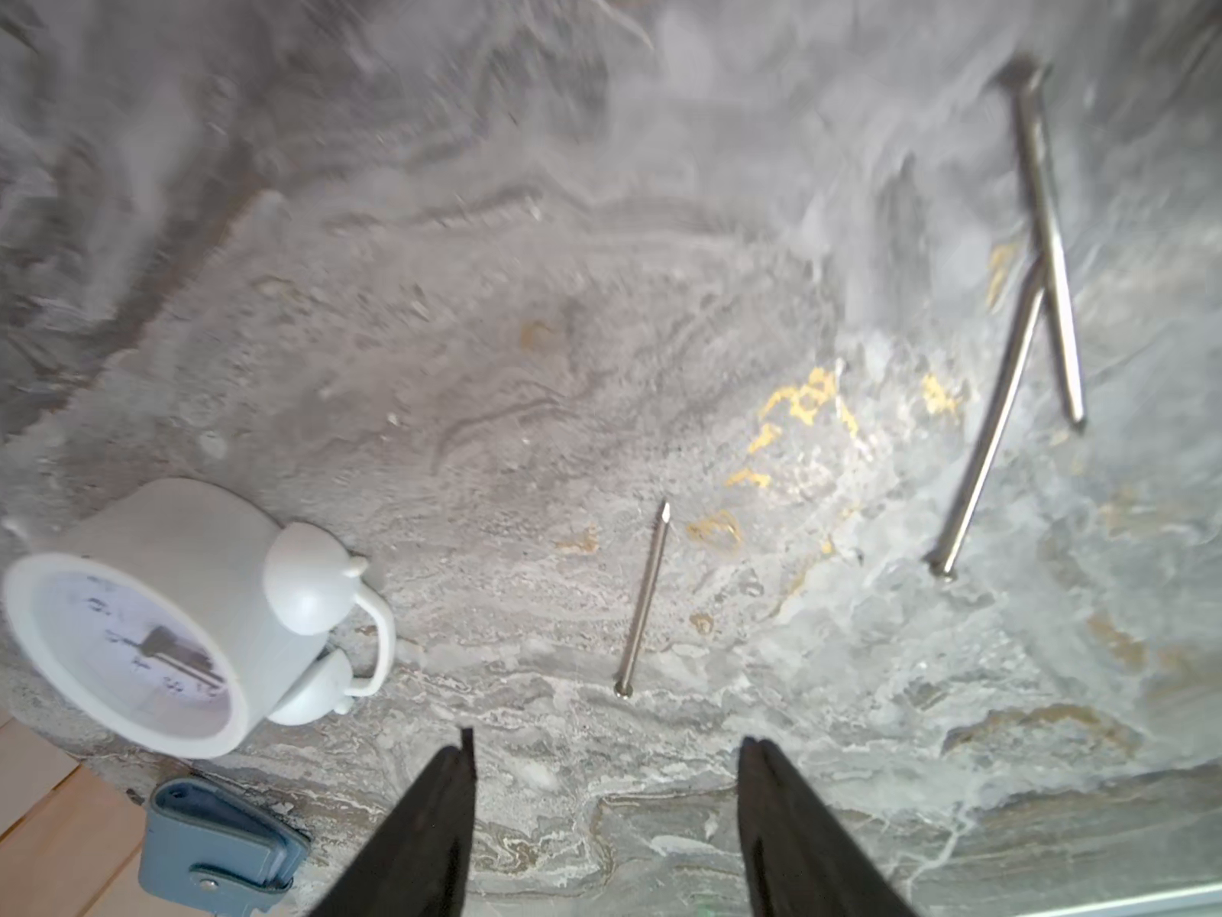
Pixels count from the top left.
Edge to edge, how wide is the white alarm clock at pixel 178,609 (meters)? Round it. 0.11
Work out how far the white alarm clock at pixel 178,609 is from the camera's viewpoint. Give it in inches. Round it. 6
